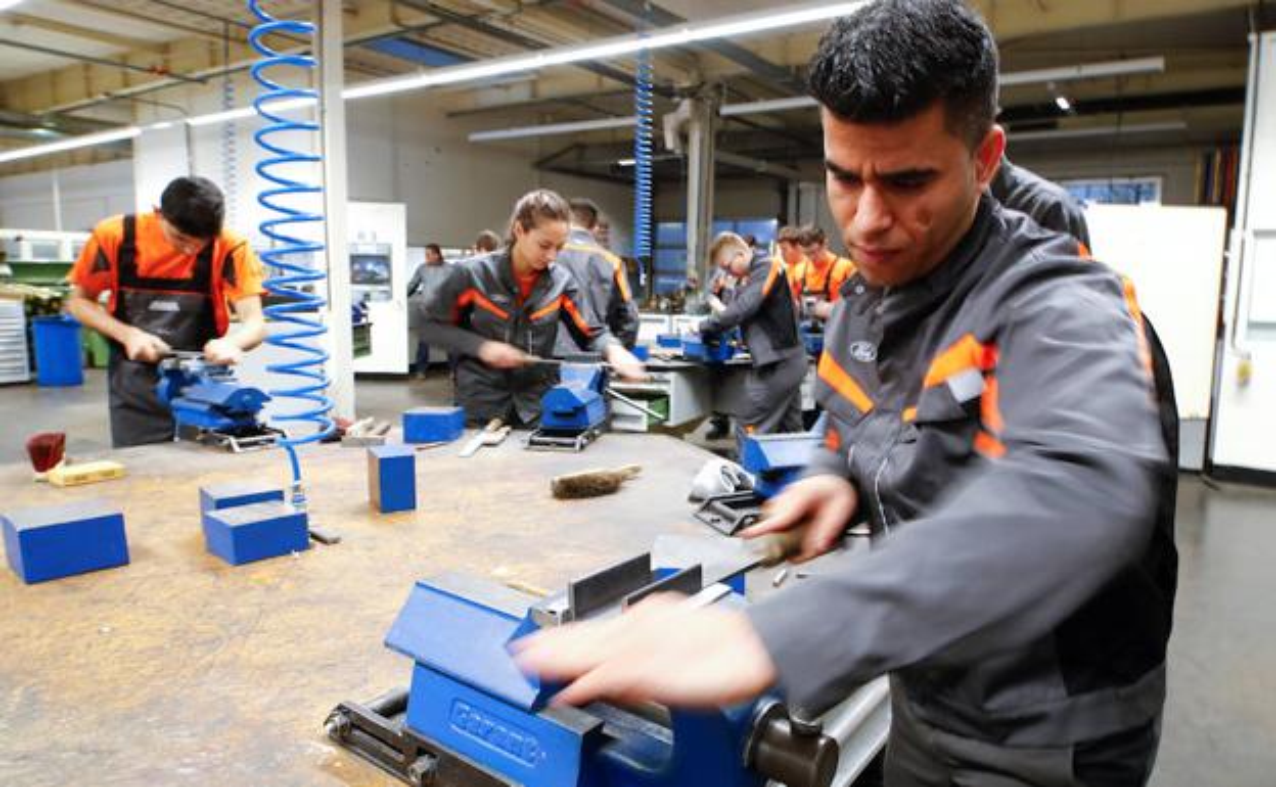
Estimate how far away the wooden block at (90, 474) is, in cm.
181.0
